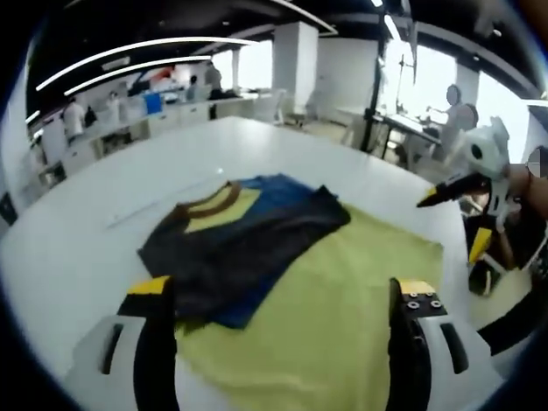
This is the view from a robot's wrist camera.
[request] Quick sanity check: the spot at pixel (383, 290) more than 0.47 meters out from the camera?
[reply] no
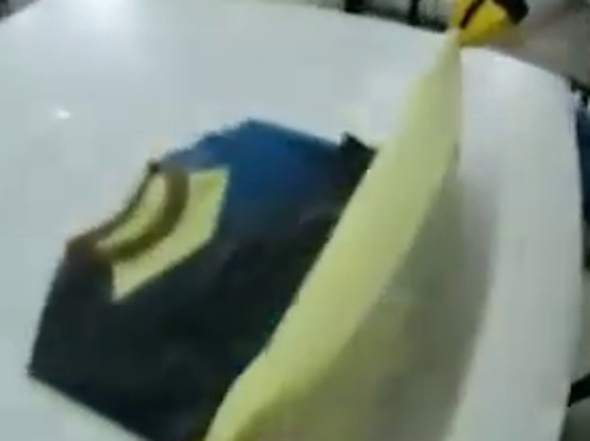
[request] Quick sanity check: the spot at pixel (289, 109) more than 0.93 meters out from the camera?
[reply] no
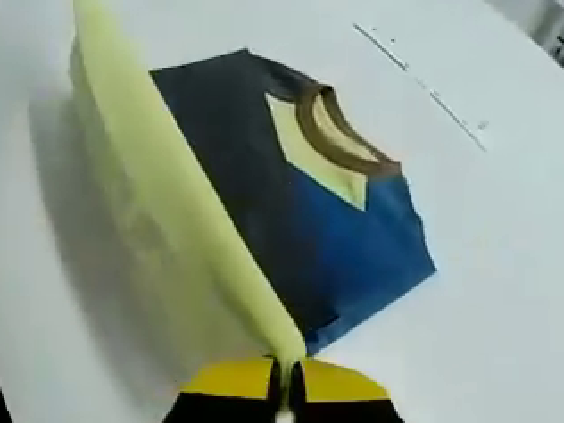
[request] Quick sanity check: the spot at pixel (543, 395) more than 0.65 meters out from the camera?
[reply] no
